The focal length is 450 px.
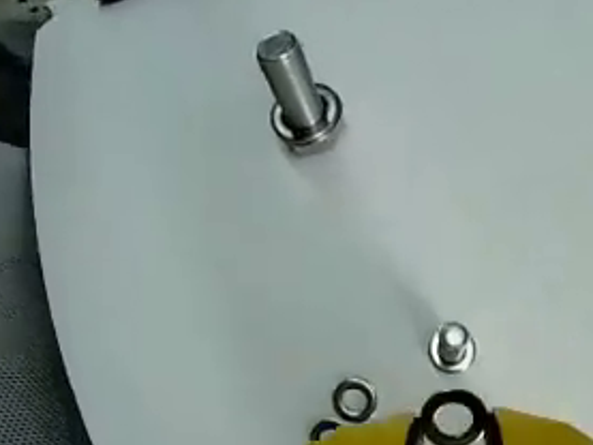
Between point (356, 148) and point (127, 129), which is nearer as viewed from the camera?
point (356, 148)

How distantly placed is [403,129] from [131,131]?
17.8cm

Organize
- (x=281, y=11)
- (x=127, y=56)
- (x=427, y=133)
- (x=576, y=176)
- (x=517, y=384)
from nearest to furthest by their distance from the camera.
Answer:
1. (x=517, y=384)
2. (x=576, y=176)
3. (x=427, y=133)
4. (x=281, y=11)
5. (x=127, y=56)

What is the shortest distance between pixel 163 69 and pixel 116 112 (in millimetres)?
44

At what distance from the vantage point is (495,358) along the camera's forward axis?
0.17 m

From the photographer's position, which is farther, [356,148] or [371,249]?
[356,148]

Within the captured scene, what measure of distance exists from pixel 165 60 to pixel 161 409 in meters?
0.23

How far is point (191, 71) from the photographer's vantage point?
0.29 meters

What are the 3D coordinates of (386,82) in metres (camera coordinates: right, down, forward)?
(0.047, -0.078, 0.238)

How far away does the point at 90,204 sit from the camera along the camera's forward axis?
0.894 feet

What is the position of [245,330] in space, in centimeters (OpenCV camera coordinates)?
(-2.6, 5.1, 21.1)

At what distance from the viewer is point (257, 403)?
19.7 centimetres

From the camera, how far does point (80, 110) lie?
314mm

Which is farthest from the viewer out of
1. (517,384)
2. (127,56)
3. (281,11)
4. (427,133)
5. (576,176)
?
(127,56)

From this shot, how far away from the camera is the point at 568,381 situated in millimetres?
157

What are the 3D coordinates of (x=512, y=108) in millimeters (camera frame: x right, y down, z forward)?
(110, -61, 210)

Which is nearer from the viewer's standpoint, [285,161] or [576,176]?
[576,176]

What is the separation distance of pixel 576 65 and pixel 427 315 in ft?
0.54

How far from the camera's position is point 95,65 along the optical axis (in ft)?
1.08

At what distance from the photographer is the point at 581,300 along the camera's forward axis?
6.56 inches

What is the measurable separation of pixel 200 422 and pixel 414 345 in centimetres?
11.1

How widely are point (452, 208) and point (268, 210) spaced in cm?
9.2

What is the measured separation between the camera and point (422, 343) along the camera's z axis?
7.23 inches
